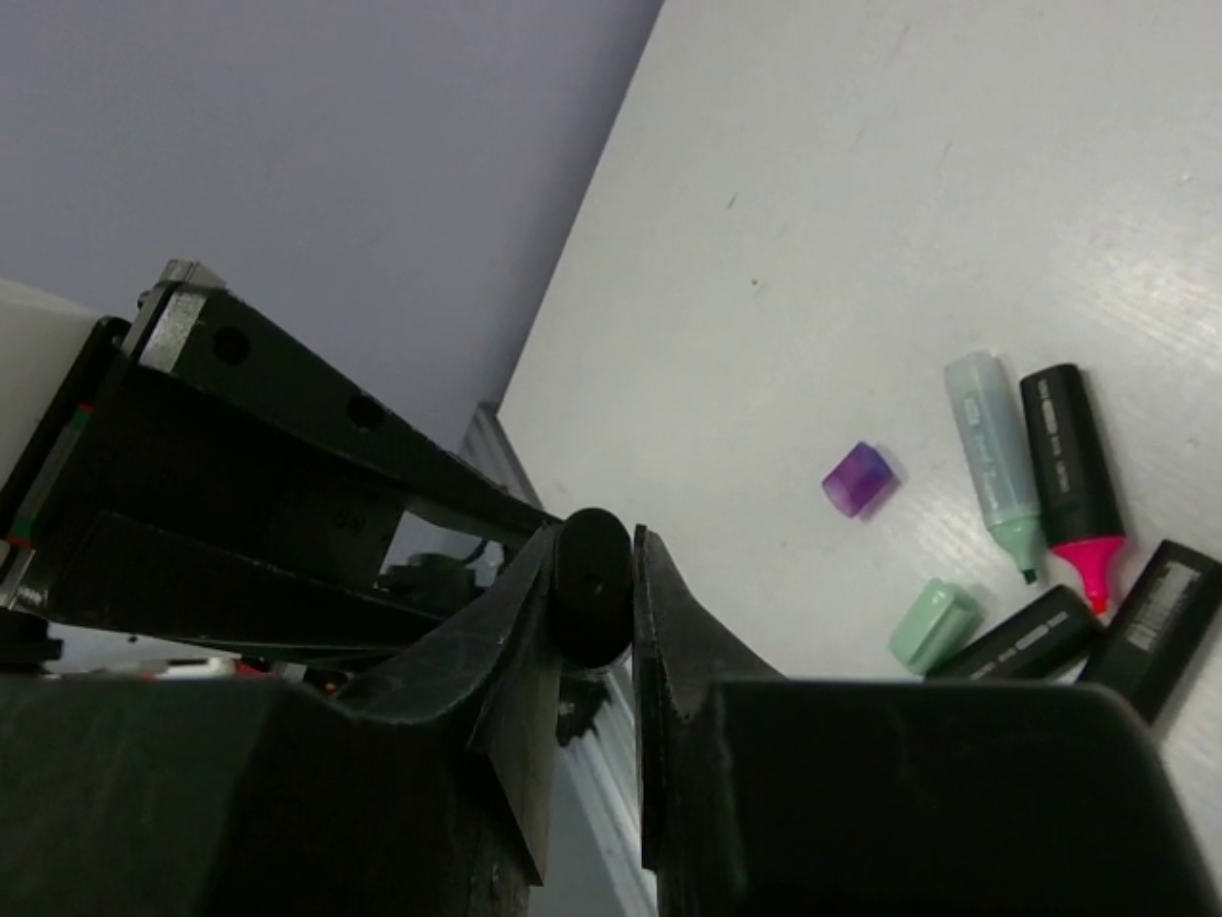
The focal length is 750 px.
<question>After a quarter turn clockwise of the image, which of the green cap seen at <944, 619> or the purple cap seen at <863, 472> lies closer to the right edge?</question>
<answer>The purple cap</answer>
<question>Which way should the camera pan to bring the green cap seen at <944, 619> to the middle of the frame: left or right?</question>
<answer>Right</answer>
